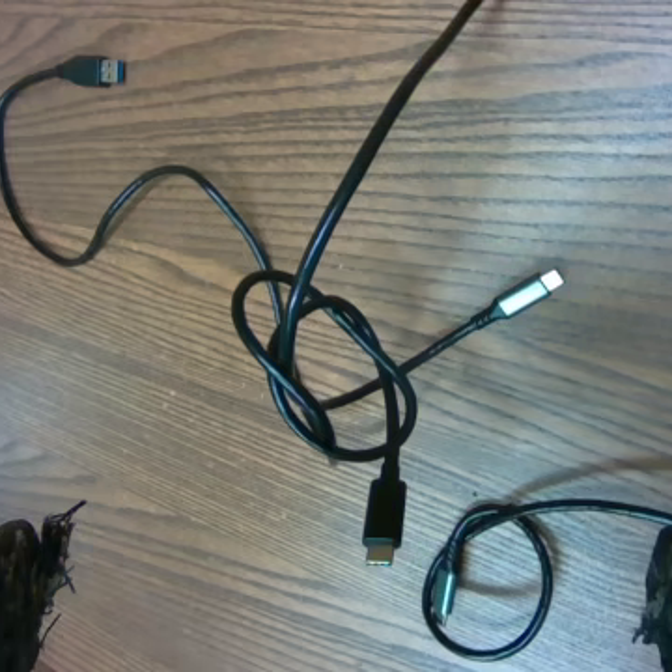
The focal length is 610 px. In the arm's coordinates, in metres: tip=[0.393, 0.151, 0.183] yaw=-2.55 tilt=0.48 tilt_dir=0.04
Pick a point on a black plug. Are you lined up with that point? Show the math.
Black plug: at (90, 71)
Spot straight below the gripper: (535, 339)
Error right in the picture ~ -0.251 m
Error up in the picture ~ 0.134 m
Picture right, in the arm's axes = (cos(yaw), sin(yaw)) = (cos(-2.55), sin(-2.55)) = (-0.830, -0.558)
Picture up, in the arm's axes = (-sin(yaw), cos(yaw)) = (0.558, -0.830)
Move = error right * picture right + error up * picture up = -0.251 * (-0.830, -0.558) + 0.134 * (0.558, -0.830) = (0.283, 0.029) m
Target = tip + move = (0.393, 0.151) + (0.283, 0.029) = (0.676, 0.180) m
Distance to move = sqrt(0.283**2 + 0.029**2) = 0.284 m
Lined up (within 0.02 m)? 0.284 >= 0.02, so no
